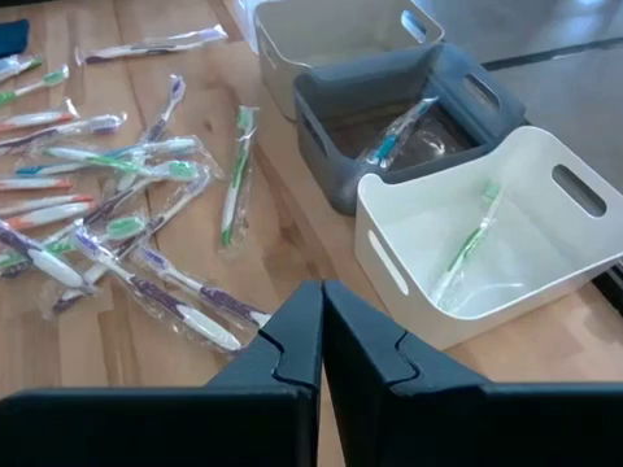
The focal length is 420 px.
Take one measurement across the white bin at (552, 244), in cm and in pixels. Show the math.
Real size: about 20.6 cm
Edges: (369, 278), (599, 175)
Size in pixels = sqrt((599 - 369)^2 + (278 - 175)^2) = 252 px
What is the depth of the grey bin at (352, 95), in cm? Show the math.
Real size: about 20.6 cm
Edges: (303, 155), (486, 71)
Size in pixels = sqrt((486 - 303)^2 + (155 - 71)^2) = 201 px
Distance = focal length * real size / size in pixels = 420 * 20.6 / 201 = 43.0 cm
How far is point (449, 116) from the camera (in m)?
0.48
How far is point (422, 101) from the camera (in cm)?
48.9
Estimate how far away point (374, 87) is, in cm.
45.6
